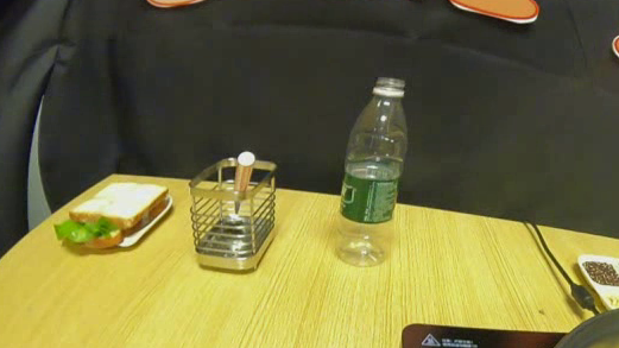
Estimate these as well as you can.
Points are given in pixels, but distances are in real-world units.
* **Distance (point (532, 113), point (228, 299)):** 22.1 inches
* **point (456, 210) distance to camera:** 26.3 inches
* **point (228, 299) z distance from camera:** 14.3 inches
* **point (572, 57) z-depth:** 20.1 inches
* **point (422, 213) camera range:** 22.8 inches
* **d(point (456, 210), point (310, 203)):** 11.1 inches
